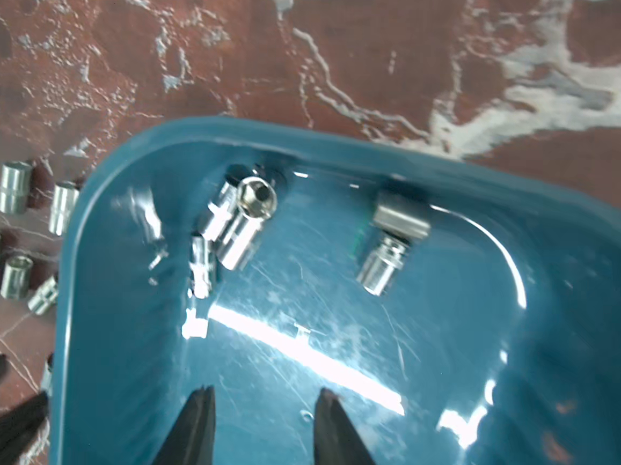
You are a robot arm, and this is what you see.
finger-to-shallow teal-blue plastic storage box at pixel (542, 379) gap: 4.0 inches.
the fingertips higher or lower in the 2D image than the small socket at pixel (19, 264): Lower.
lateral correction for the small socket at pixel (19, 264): Left.
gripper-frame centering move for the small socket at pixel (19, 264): Left by 5.2 inches, down by 1.1 inches.
